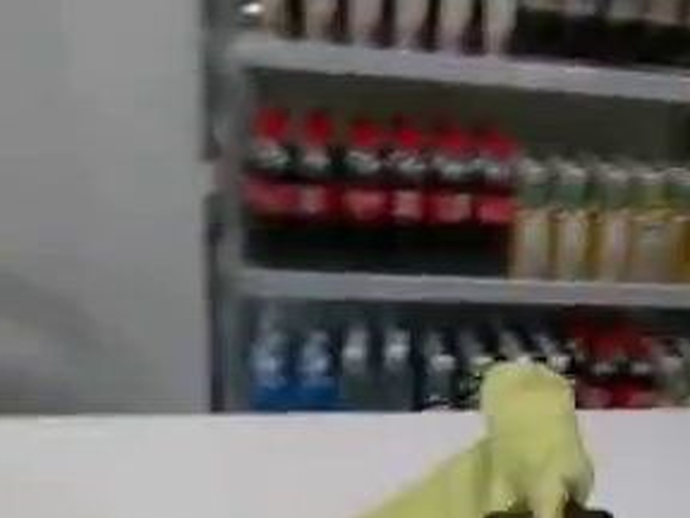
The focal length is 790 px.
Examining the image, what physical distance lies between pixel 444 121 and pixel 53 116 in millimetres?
838

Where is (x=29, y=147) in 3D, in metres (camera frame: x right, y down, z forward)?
(-0.651, -0.229, 1.864)

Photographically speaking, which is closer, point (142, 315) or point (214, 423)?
point (214, 423)

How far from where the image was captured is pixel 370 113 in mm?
1608

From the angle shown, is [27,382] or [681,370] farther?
[27,382]

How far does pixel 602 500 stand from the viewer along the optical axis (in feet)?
1.567

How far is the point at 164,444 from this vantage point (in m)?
0.561

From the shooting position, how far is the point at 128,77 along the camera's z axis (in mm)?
1825

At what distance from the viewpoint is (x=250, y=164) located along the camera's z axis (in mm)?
1366

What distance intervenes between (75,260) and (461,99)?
0.933 m

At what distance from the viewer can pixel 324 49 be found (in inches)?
49.54

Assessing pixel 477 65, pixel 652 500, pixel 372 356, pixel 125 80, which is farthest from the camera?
pixel 125 80

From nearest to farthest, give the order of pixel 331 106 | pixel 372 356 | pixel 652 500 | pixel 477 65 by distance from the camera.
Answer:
pixel 652 500
pixel 477 65
pixel 372 356
pixel 331 106

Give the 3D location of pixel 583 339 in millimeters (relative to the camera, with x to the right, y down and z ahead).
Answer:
(447, 149, 1428)

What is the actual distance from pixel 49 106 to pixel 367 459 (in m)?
1.516

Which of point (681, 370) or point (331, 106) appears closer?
point (681, 370)

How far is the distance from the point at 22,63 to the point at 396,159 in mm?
924

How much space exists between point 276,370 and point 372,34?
572 mm

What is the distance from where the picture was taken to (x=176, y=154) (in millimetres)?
1852

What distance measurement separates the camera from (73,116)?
1847 millimetres

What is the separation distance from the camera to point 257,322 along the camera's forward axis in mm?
1570

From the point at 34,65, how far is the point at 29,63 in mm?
10

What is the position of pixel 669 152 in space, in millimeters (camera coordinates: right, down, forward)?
(704, -236, 1645)
